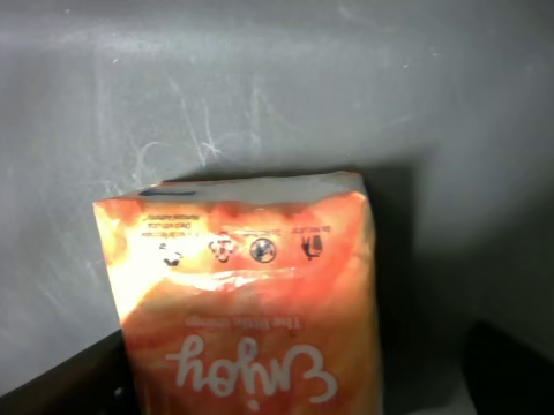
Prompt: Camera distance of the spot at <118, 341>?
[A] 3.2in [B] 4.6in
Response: [A]

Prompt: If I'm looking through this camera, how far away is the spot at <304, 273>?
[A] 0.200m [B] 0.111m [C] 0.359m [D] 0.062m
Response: [D]

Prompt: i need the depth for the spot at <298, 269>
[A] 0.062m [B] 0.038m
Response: [A]

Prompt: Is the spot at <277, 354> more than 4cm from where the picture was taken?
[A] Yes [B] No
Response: [A]

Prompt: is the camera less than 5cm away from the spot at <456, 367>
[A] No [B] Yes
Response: [A]

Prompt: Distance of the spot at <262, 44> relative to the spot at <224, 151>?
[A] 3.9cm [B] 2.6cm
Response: [B]

